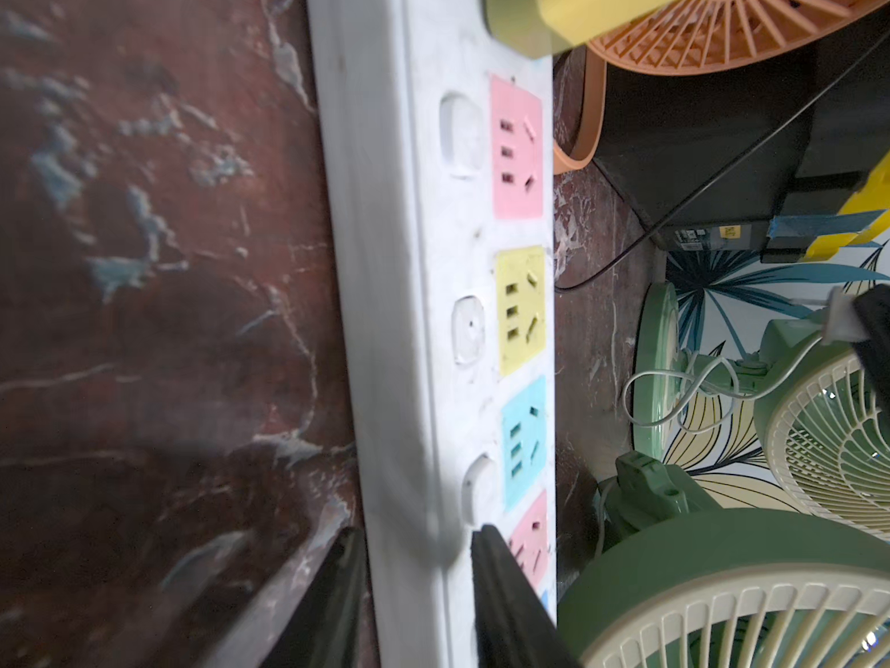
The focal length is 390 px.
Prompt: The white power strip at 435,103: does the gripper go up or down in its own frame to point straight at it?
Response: up

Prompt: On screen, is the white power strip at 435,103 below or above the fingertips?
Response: above

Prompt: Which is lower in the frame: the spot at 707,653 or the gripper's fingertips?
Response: the spot at 707,653

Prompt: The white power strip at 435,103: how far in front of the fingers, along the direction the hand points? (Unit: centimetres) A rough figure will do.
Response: 3

